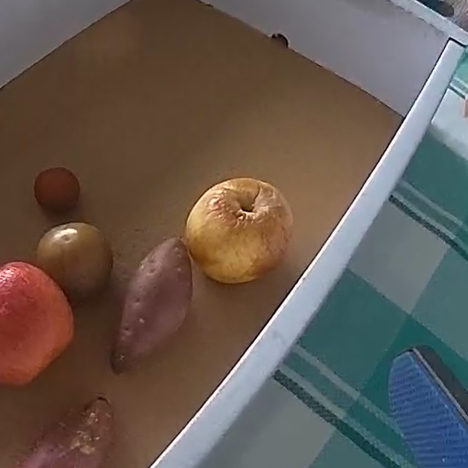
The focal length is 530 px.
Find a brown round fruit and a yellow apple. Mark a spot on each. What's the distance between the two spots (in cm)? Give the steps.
Brown round fruit: at (76, 259), depth ~ 30.0 cm
Yellow apple: at (238, 229), depth ~ 30.2 cm
Offset across the image ~ 9.5 cm
Depth offset = 30.2 - 30.0 = 0.2 cm
Straight-line distance = sqrt(offset across the image**2 + depth offset**2) = sqrt(9.5**2 + 0.2**2) = 9.5 cm
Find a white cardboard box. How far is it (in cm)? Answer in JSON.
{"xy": [328, 278], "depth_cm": 24.0}
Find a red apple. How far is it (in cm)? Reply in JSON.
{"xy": [14, 323], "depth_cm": 25.7}
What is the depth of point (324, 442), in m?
0.288
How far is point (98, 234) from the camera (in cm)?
31.5
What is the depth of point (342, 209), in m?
0.375
